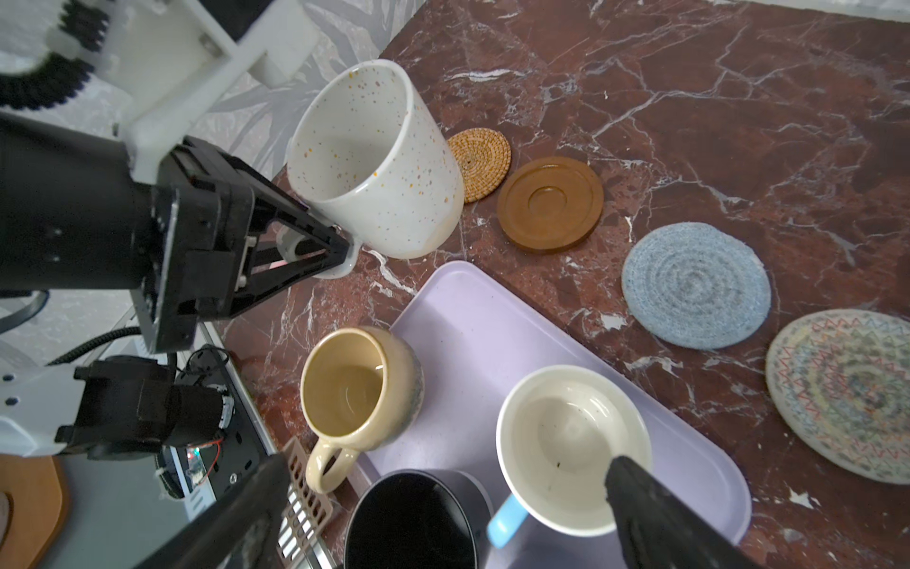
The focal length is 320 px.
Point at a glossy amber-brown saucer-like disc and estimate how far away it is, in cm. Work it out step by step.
Location: (549, 204)
Edge pixels: (496, 204), (604, 204)
Apparent size = 604 - 496 = 108 px
Physical size ≈ 11.0 cm
Distance from the camera = focal length × physical size / apparent size = 320 × 11.0 / 108 = 32.6 cm
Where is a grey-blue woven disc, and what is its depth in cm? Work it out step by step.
Location: (695, 286)
Edge pixels: (667, 341), (725, 233)
Apparent size = √((725 - 667)² + (341 - 233)²) = 123 px
Physical size ≈ 10.6 cm
Distance from the camera = focal length × physical size / apparent size = 320 × 10.6 / 123 = 27.6 cm
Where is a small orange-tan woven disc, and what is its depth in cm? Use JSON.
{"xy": [480, 162], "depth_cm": 40.5}
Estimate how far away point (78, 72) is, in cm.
10.6
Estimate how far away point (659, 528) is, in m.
0.072
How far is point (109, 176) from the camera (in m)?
0.115
